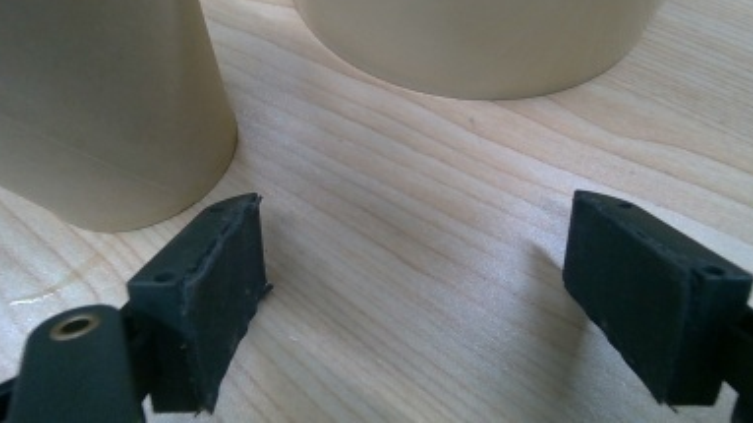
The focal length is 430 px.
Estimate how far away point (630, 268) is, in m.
0.072
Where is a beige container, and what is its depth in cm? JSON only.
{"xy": [464, 24], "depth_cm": 10.9}
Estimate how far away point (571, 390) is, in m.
0.091
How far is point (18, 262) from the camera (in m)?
0.106
